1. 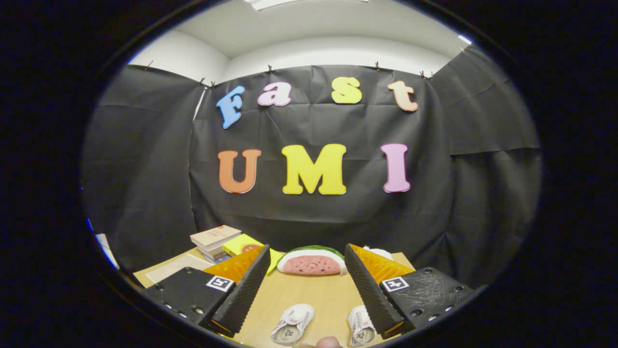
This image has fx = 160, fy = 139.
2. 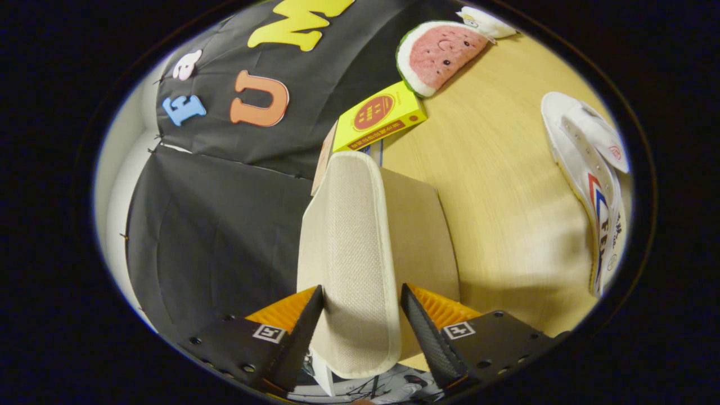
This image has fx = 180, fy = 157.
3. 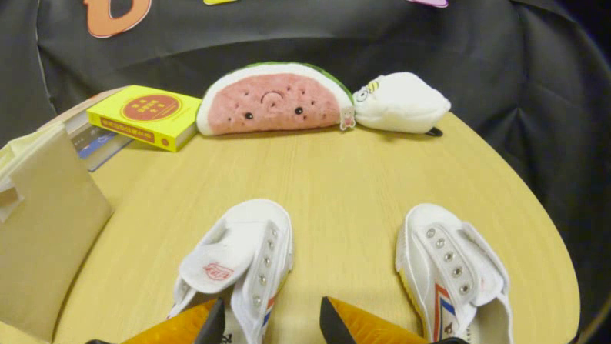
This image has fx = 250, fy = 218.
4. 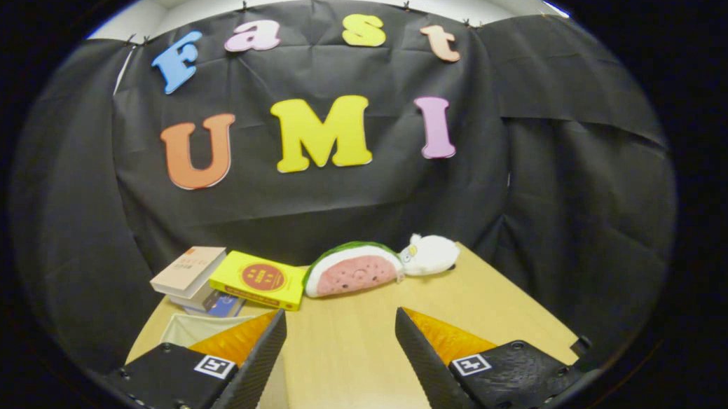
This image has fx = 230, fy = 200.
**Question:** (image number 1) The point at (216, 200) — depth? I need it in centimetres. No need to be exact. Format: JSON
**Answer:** {"estimate_cm": 88}

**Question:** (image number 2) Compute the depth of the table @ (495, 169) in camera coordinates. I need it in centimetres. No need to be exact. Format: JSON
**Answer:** {"estimate_cm": 19}

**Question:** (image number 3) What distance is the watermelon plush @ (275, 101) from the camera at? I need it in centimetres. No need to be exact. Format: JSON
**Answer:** {"estimate_cm": 41}

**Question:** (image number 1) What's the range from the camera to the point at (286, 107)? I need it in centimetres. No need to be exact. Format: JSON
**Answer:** {"estimate_cm": 86}

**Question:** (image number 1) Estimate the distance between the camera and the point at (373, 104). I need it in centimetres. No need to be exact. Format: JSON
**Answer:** {"estimate_cm": 79}

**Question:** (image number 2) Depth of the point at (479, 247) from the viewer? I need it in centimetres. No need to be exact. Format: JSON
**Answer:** {"estimate_cm": 19}

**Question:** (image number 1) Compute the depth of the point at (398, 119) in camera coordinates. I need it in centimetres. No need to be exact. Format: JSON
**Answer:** {"estimate_cm": 77}

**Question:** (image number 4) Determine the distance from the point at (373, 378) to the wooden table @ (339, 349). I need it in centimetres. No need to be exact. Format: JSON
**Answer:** {"estimate_cm": 11}

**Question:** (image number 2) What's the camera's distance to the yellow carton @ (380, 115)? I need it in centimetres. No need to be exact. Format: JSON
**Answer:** {"estimate_cm": 37}

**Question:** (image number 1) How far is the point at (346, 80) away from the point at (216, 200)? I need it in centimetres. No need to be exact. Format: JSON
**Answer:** {"estimate_cm": 125}

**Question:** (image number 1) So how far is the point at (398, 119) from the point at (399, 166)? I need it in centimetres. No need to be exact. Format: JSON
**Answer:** {"estimate_cm": 33}

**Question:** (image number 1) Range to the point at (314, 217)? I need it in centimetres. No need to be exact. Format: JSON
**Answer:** {"estimate_cm": 81}

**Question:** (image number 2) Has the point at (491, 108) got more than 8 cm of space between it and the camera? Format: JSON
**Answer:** {"estimate": true}

